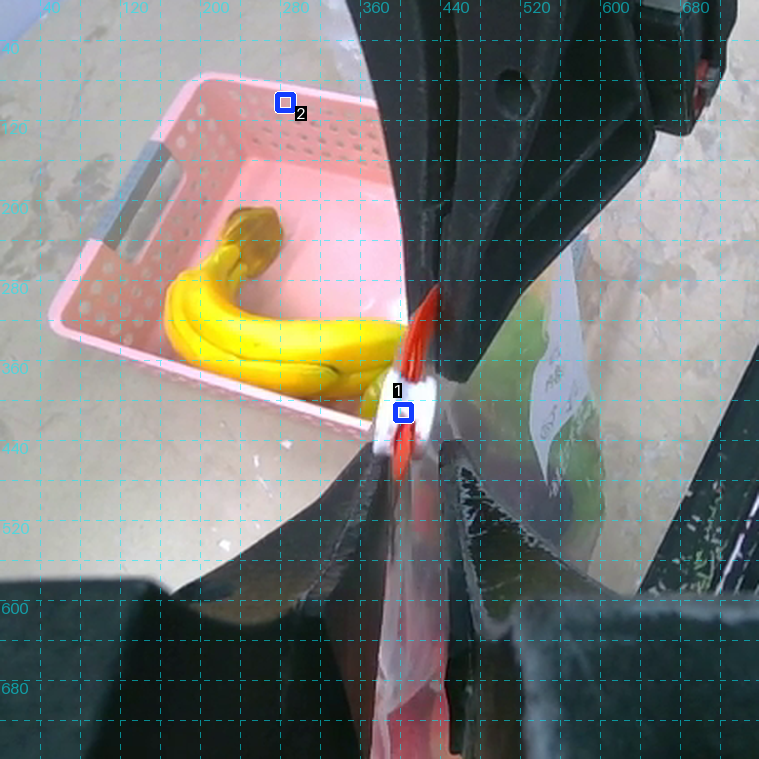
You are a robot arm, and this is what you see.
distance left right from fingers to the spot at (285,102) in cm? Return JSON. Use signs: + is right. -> {"right_cm": -10.5}
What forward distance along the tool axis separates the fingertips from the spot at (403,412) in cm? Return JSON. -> {"value_cm": 0.9}
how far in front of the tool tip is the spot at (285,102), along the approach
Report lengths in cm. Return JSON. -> {"value_cm": 36.0}
